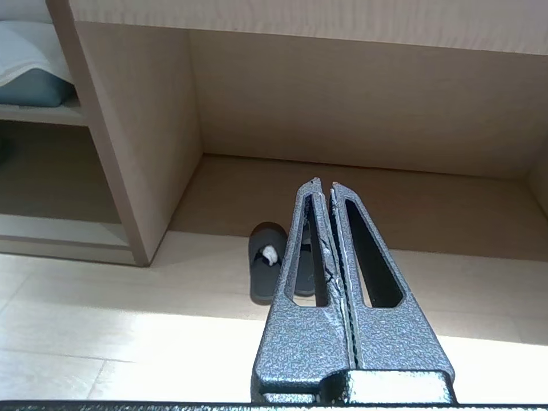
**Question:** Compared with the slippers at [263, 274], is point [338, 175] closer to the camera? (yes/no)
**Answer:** no

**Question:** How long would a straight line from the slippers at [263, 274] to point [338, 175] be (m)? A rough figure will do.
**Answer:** around 0.47 m

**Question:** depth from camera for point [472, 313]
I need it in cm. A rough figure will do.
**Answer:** around 86 cm

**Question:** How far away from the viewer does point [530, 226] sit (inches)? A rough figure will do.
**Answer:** around 42 in

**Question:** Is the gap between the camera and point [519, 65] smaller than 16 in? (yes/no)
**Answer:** no

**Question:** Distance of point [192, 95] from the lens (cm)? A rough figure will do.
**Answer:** around 116 cm

